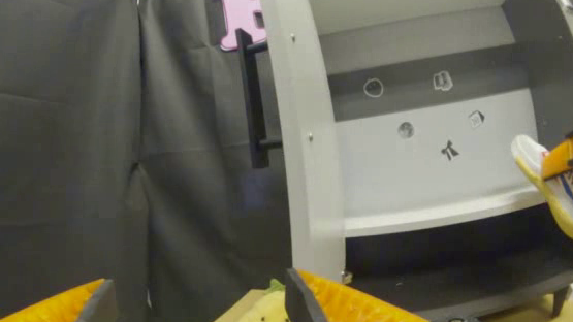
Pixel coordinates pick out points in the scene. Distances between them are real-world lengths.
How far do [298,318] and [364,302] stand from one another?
33 millimetres

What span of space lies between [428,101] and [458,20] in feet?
0.902

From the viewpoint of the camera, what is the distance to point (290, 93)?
0.287 m

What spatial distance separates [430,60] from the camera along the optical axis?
756mm

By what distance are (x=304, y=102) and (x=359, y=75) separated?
0.550 m

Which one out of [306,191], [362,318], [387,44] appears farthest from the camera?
[387,44]

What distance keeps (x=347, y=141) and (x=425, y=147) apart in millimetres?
203

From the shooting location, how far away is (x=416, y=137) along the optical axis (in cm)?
77.0

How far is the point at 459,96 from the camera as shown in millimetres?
735

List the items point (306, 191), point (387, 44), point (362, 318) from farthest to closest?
1. point (387, 44)
2. point (306, 191)
3. point (362, 318)

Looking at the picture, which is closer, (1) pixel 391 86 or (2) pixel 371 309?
(2) pixel 371 309

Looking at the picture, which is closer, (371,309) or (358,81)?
(371,309)

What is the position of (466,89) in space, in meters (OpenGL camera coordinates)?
(0.471, 0.177, -0.729)

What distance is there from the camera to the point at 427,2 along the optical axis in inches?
26.83

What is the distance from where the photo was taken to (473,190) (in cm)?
71.8

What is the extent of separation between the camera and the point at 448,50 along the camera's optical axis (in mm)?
739

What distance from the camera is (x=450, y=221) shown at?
0.474m

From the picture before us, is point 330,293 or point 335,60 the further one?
point 335,60

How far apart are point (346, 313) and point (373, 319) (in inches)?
0.55

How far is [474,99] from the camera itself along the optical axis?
2.372 ft

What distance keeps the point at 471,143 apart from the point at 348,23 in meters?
0.473

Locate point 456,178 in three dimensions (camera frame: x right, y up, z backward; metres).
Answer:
(0.426, -0.062, -0.734)

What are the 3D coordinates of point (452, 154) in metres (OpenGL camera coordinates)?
(0.417, 0.002, -0.741)
